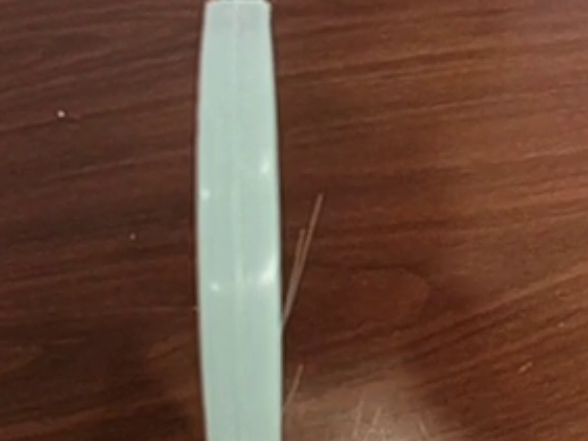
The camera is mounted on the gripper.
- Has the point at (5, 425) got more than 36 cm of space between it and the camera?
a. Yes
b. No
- b.
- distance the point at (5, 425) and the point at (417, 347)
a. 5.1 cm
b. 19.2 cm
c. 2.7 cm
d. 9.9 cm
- b.
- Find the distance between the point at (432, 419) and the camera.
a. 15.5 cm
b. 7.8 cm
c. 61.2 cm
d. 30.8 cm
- d.
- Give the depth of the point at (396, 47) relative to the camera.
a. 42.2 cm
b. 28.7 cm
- a.
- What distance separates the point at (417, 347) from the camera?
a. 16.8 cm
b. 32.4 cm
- b.
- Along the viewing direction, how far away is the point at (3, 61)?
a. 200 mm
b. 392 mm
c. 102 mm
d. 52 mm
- b.
